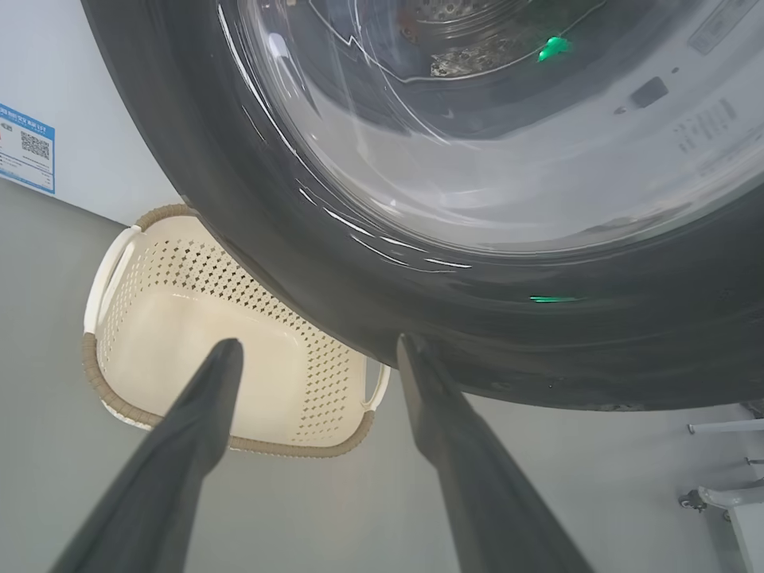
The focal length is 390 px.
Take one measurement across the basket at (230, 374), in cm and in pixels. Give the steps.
True span ~ 26.8 cm
Opposite edges: (98, 269), (332, 456)
Apparent span = sqrt((332 - 98)**2 + (456 - 269)**2) = 300 px
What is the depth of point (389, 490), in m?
0.510
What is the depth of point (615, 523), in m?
0.729
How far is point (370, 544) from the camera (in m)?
0.459
